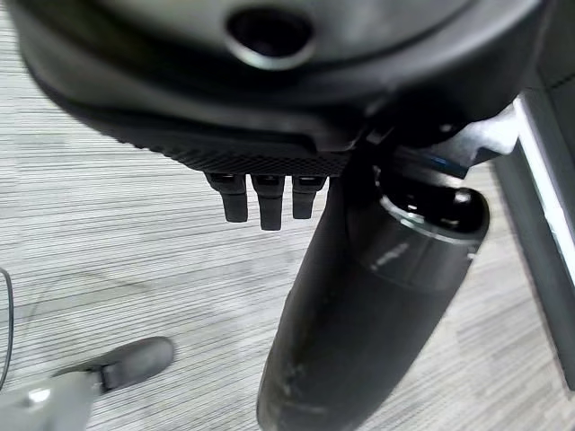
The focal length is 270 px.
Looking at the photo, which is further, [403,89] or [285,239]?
[285,239]

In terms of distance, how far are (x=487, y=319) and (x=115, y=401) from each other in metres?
0.98

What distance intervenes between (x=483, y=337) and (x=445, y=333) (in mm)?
168

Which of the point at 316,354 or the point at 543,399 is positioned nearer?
the point at 316,354

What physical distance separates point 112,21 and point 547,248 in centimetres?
123.3

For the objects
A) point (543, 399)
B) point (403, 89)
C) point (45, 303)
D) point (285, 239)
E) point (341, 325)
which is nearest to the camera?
point (403, 89)

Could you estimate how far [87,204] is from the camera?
20.22 inches

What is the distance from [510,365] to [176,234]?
41.11 inches

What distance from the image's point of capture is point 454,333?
782 millimetres

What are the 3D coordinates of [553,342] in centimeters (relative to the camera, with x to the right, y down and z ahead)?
(91.0, 41.5, 96.3)

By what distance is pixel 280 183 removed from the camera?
14.8cm

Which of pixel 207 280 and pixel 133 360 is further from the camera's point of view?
pixel 207 280

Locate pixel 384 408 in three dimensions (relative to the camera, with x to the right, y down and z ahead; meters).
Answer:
(0.200, 0.423, 0.636)

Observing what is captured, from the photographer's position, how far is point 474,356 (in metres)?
0.80

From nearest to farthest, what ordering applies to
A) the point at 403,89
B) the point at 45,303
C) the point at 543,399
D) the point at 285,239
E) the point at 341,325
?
the point at 403,89
the point at 341,325
the point at 45,303
the point at 285,239
the point at 543,399

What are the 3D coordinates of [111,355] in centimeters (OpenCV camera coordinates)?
(-31.4, 21.7, 46.2)

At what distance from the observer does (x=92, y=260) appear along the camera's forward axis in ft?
1.62

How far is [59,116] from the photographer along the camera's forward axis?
0.53 meters

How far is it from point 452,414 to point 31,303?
3.119ft

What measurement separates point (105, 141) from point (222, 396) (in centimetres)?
55.0

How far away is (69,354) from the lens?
0.45 meters

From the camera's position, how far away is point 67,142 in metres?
0.53

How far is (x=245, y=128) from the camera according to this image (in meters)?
0.06
